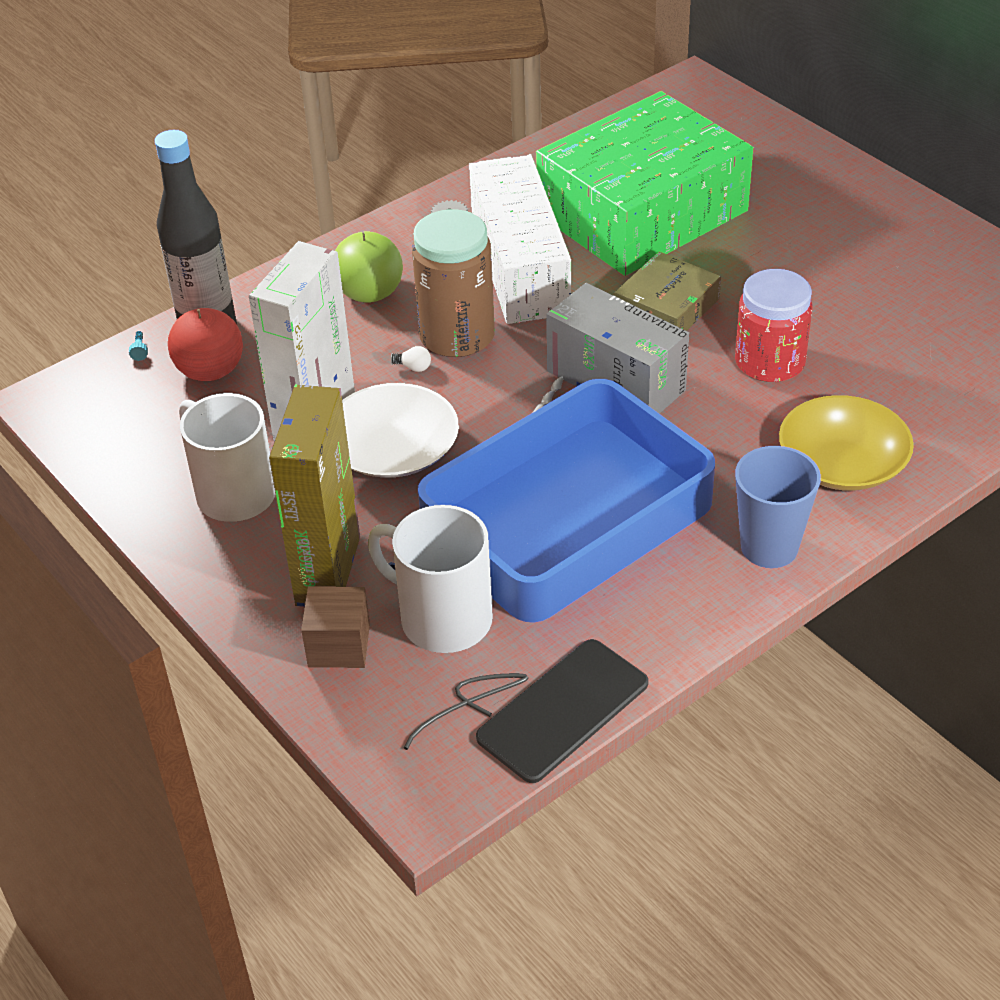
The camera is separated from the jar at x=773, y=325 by 1.6 meters.
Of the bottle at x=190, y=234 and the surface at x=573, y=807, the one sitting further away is the surface at x=573, y=807.
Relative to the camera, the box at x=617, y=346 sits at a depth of 1.6 meters.
